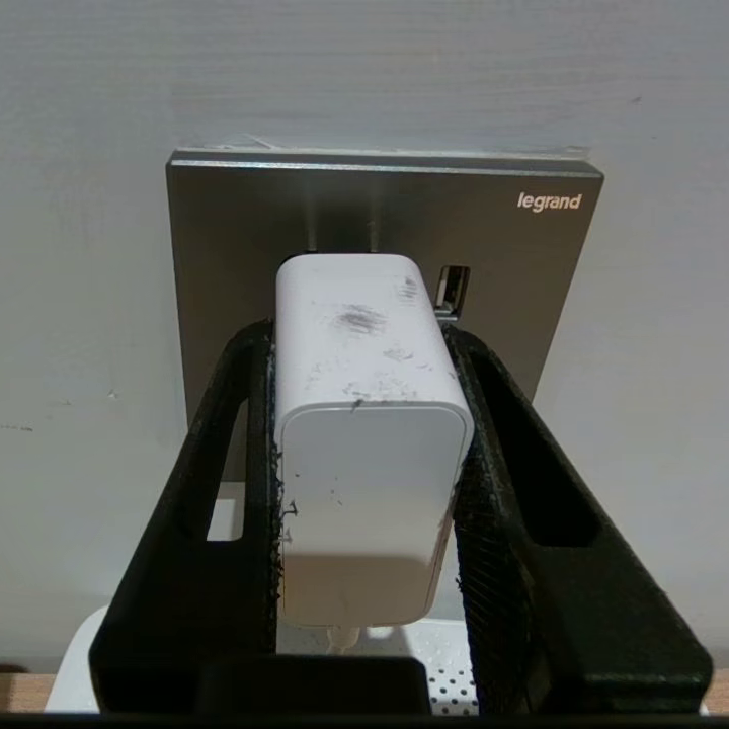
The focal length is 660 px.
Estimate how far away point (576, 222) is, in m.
0.13
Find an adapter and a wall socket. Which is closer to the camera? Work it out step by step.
Adapter: pixel (368, 434), depth ≈ 9.7 cm
Wall socket: pixel (220, 233), depth ≈ 13.2 cm
Depths: 9.7 < 13.2
Closer to the camera: adapter
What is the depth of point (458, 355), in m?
0.11
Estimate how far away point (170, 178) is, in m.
0.12
